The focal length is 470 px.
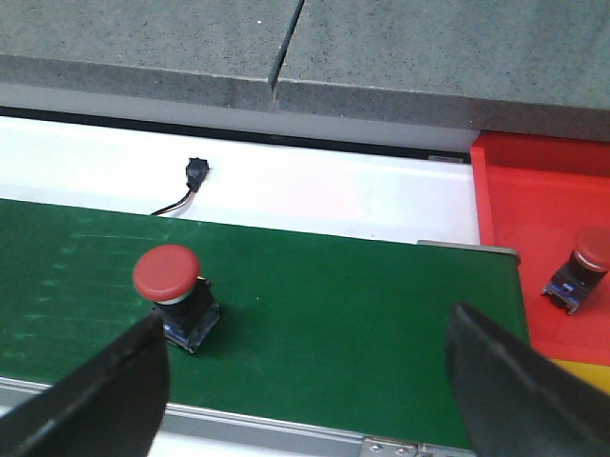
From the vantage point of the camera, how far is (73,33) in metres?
0.53

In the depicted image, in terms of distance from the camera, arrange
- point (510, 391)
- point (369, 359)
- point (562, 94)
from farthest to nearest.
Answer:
1. point (562, 94)
2. point (369, 359)
3. point (510, 391)

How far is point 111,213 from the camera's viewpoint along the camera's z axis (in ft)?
1.29

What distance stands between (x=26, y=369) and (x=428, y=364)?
26.6 centimetres

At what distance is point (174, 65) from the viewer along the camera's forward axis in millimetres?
487

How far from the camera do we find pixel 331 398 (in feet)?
0.98

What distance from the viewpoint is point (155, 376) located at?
0.10 metres

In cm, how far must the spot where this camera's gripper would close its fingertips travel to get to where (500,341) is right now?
4.4

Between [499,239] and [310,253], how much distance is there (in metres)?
0.20

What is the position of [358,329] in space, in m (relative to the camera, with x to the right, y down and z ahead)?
(0.040, 0.078, 0.327)

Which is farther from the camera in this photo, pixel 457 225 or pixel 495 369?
pixel 457 225

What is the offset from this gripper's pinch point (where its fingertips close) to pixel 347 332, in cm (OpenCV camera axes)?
(2.9, 4.8, 20.9)

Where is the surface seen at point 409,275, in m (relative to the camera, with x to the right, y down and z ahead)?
(0.081, 0.043, 0.353)

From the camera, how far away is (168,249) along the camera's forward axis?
0.895ft

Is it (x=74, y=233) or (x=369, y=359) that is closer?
(x=369, y=359)

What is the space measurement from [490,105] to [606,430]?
1.426ft

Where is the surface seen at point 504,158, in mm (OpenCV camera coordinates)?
(217, -64, 506)

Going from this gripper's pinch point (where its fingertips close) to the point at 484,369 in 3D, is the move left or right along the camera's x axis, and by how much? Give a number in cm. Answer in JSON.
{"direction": "right", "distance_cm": 3.4}

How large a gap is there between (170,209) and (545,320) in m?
0.36

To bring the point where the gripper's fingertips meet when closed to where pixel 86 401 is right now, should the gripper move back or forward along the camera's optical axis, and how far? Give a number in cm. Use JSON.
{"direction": "back", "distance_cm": 3.9}

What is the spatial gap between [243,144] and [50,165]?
0.22 meters

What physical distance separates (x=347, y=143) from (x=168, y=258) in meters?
0.33

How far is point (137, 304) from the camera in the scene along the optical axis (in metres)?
0.34

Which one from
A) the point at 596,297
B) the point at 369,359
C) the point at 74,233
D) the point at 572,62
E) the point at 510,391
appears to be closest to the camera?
the point at 510,391

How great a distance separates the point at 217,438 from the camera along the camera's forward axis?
0.34 m

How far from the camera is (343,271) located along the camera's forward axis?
0.36 metres
